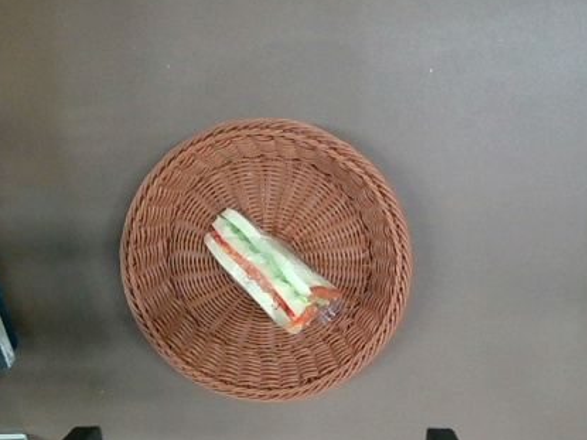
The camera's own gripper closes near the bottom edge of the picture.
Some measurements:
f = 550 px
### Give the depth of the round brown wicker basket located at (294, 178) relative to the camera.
57.0 centimeters

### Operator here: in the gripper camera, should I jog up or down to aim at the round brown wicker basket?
Up

